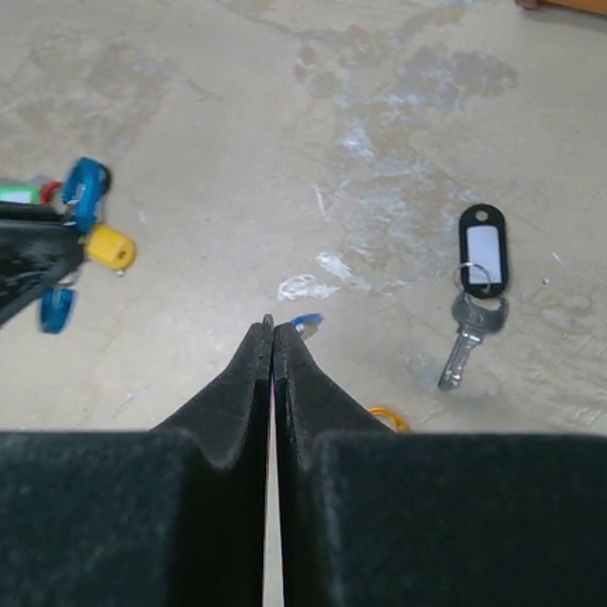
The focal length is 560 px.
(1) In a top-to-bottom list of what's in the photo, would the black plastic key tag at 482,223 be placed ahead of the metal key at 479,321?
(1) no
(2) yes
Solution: (2)
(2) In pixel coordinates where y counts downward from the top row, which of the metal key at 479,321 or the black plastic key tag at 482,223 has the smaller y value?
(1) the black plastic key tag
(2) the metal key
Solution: (1)
